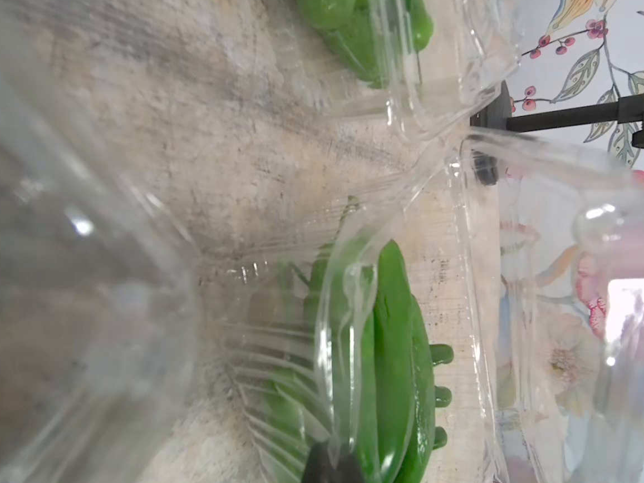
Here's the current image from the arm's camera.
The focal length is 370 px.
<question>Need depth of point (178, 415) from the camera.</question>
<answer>Approx. 4.7 inches.</answer>
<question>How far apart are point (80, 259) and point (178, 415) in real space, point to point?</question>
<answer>Approx. 2.2 inches.</answer>
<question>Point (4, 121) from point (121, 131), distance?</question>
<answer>Approx. 1.0 inches.</answer>
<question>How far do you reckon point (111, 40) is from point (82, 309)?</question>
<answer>Approx. 2.6 inches.</answer>
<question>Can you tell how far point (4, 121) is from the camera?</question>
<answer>Approx. 3.3 inches.</answer>
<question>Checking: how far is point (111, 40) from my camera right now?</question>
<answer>Approx. 4.0 inches.</answer>
